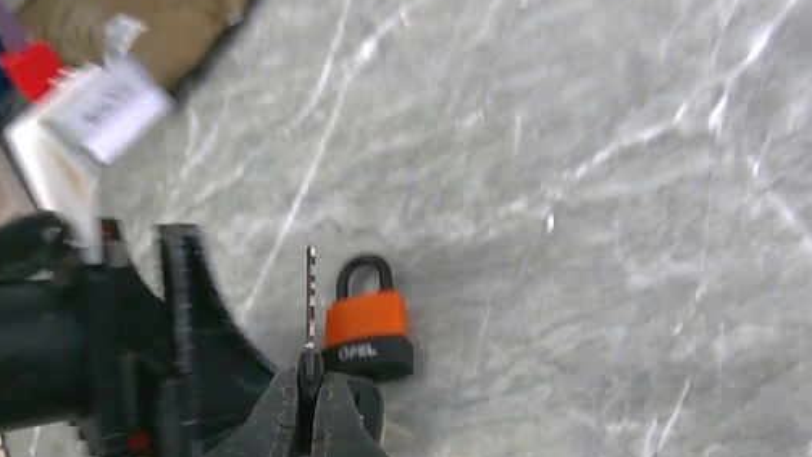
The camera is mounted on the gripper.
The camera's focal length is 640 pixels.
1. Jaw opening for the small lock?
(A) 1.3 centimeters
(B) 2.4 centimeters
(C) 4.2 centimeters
C
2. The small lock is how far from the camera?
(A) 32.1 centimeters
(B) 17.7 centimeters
A
